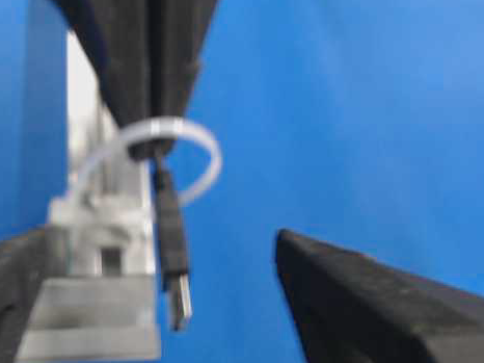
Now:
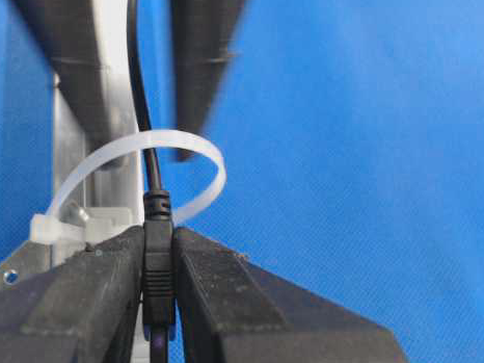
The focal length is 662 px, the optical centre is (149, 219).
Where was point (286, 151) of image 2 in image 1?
[270, 151]
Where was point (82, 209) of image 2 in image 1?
[95, 195]
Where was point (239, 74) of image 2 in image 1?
[227, 86]
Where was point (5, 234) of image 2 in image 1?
[23, 225]
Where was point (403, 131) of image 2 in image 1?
[373, 133]
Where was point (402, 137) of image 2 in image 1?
[373, 138]
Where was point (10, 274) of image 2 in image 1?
hidden
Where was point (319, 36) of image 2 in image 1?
[297, 53]
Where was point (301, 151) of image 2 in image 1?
[284, 151]
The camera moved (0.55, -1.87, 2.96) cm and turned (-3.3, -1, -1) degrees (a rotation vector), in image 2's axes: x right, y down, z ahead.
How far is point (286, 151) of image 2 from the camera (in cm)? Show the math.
In image 1: (270, 151)
Lens distortion: small
Without the rotation = (270, 151) rotated by (3.3, 1, 1) degrees = (284, 114)
Shift in y = 114 - 151 = -37 px
Pixels from centre = 114 - 219 = -105 px
Depth = (focal length · move down - pixels from centre · move ahead) / shift = (662 · (-1.87) - (-105) · 2.96) / (-37) = (-1237.94 - (-310.8)) / (-37) = -927.14 / (-37) = 25.1 cm
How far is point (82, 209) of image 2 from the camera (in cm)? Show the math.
In image 1: (95, 195)
Lens distortion: small
Without the rotation = (95, 195) rotated by (3.3, 1, 1) degrees = (107, 156)
Shift in y = 156 - 209 = -53 px
Pixels from centre = 156 - 219 = -63 px
Depth = (focal length · move down - pixels from centre · move ahead) / shift = (662 · (-1.87) - (-63) · 2.96) / (-53) = (-1237.94 - (-186.48)) / (-53) = -1051.46 / (-53) = 19.8 cm
